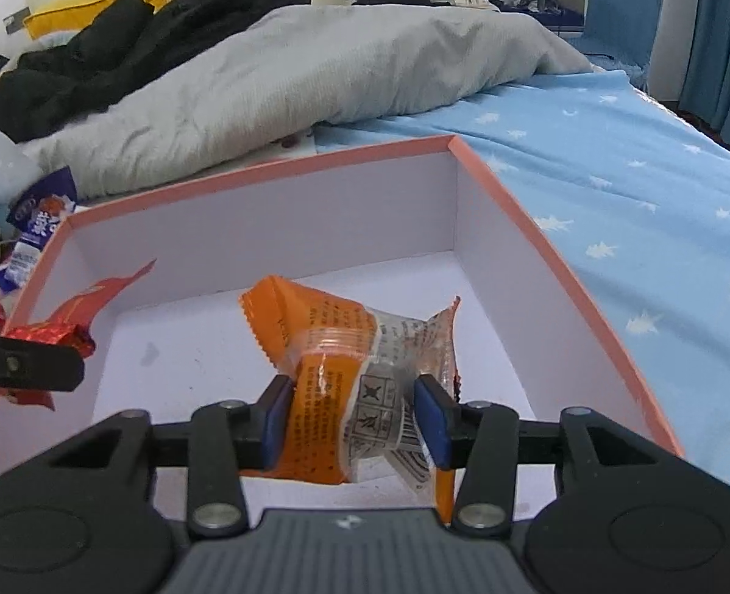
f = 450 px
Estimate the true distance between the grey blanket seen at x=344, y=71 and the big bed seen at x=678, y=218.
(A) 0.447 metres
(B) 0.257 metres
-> (A)
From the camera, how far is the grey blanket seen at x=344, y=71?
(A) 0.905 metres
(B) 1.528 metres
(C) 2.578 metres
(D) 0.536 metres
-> (D)
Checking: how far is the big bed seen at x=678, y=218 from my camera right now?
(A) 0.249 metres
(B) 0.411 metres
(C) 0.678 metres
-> (B)
